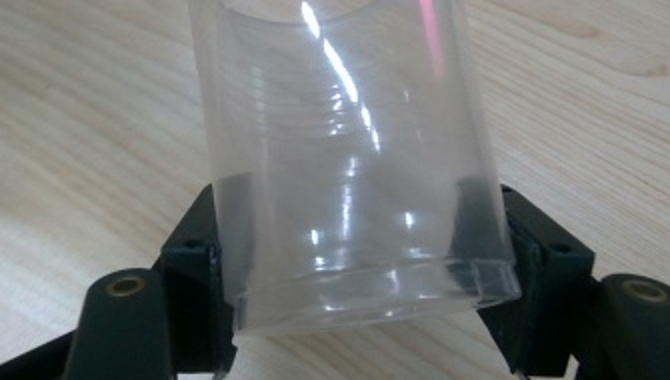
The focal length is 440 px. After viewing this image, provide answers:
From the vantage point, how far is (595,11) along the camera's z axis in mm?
200

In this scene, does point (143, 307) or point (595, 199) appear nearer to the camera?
point (143, 307)

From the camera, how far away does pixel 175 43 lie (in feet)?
0.555

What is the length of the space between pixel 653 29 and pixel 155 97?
0.217m

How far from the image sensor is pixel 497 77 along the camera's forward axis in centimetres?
18.4

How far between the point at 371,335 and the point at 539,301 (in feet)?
0.279

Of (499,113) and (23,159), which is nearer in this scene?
(23,159)

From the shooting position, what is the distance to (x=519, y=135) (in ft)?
0.585

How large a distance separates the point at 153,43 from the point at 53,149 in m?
0.055

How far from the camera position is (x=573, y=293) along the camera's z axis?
74mm

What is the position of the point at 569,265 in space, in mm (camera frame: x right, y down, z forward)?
(38, 12, 72)

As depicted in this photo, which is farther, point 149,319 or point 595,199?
point 595,199

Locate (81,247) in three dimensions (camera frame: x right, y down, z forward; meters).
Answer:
(-0.088, 0.020, 0.145)

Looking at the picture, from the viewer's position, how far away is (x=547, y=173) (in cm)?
17.5

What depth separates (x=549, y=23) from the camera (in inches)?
7.67

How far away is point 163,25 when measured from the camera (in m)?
0.170

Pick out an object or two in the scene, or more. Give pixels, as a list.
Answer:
- single clear cup [339, 101]

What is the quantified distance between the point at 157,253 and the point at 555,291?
12.3cm
